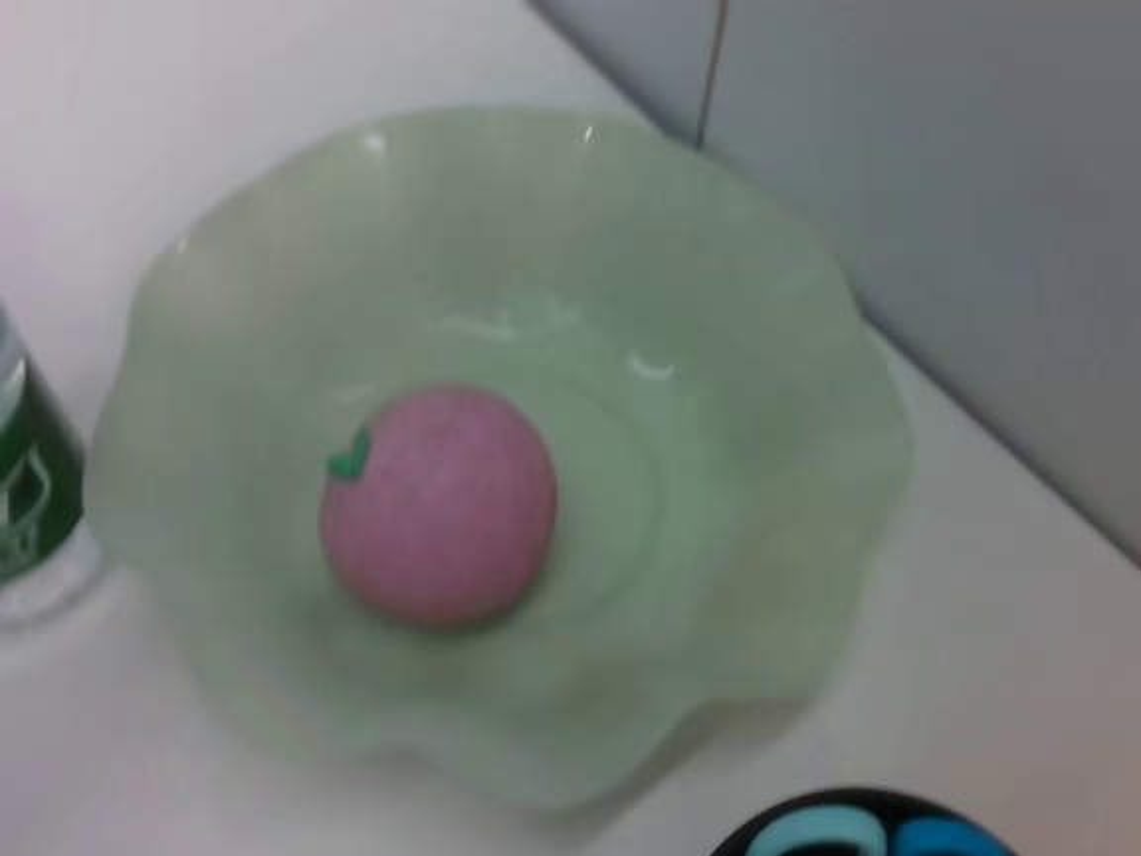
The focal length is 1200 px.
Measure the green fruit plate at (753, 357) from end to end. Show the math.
True span: about 21.0 cm
Edges: (165, 621), (839, 277)
Span in pixels = sqrt((839 - 165)^2 + (621 - 277)^2) = 757 px
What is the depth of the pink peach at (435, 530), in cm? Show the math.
True span: about 6.7 cm
Edges: (419, 627), (460, 384)
Span in pixels = sqrt((460 - 419)^2 + (627 - 384)^2) = 246 px
Depth = focal length * true span / span in pixels = 1200 * 6.7 / 246 = 32.7 cm
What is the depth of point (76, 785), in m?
0.323
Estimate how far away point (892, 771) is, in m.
0.346
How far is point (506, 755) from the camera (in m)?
0.291
